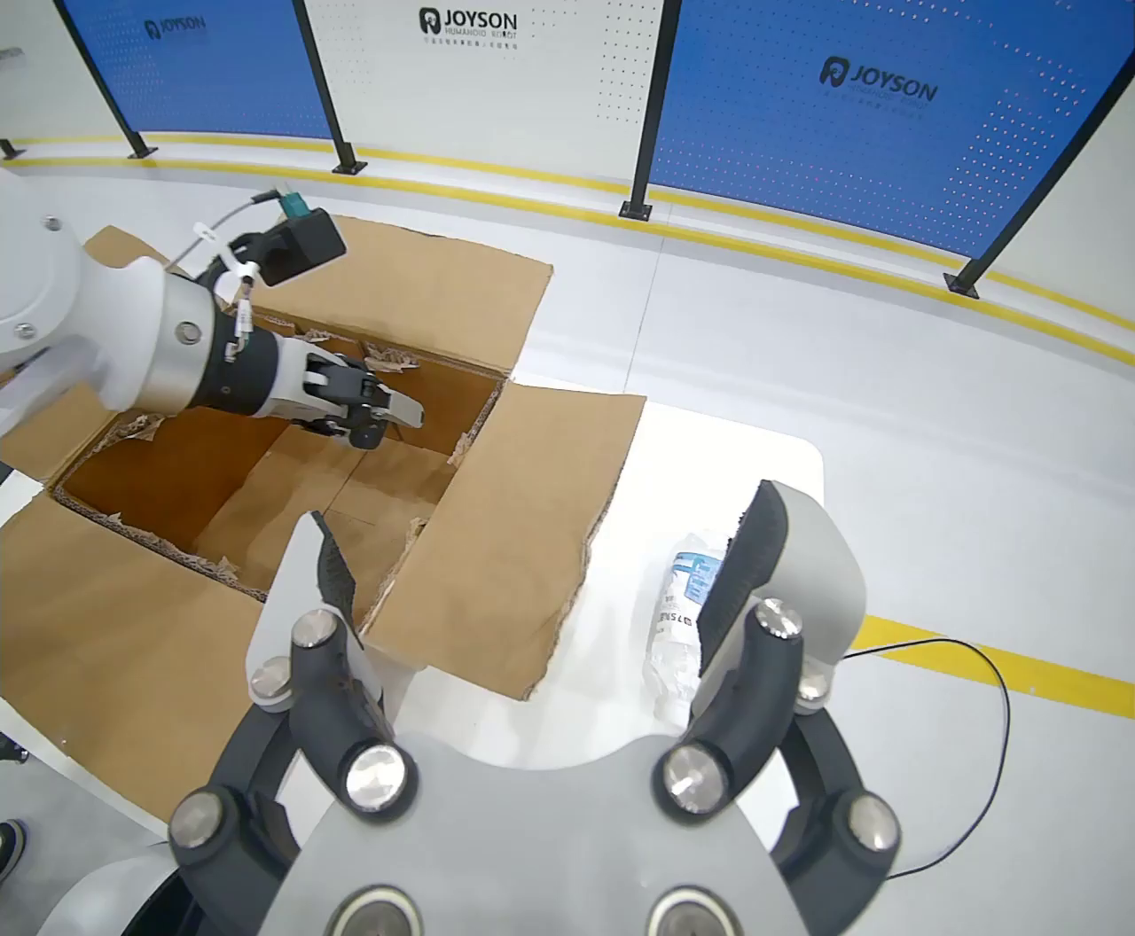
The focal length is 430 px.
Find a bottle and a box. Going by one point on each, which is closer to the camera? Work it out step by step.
Bottle: at (671, 664), depth ≈ 37.4 cm
Box: at (136, 573), depth ≈ 26.9 cm
Compare the depths: 26.9 < 37.4
Answer: box
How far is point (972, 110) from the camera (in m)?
1.377
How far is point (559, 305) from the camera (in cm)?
163.0
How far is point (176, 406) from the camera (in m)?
0.223
